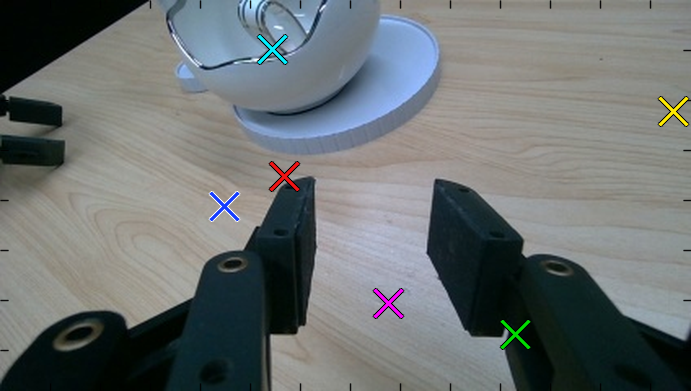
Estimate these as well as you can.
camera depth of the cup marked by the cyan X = 193 mm
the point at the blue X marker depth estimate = 230 mm
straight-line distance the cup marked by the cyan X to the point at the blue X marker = 102 mm
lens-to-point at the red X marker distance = 234 mm
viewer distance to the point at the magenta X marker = 164 mm
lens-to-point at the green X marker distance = 73 mm
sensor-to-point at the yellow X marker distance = 195 mm
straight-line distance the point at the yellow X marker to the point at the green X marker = 206 mm
